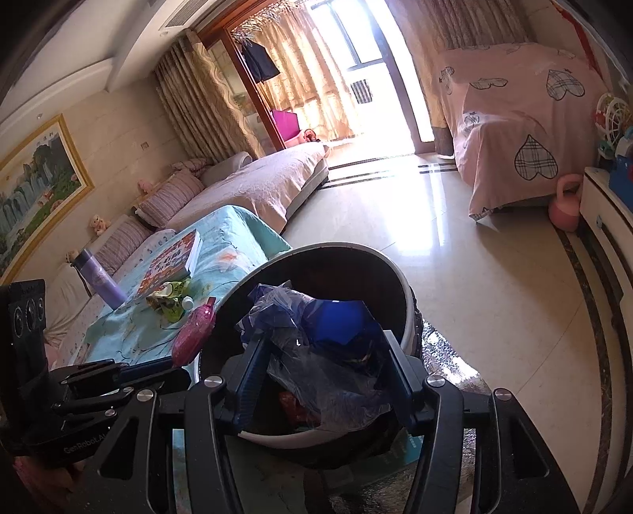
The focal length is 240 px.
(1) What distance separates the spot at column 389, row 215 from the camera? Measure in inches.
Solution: roughly 50.2 inches
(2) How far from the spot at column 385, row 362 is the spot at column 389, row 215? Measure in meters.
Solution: roughly 1.274 meters
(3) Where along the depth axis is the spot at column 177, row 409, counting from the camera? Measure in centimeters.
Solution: roughly 6.2 centimeters
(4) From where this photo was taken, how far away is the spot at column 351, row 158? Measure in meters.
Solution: roughly 2.311 meters
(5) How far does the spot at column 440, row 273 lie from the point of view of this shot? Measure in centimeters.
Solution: roughly 82.9 centimeters
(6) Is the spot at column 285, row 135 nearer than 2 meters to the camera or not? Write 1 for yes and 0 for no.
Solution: 0
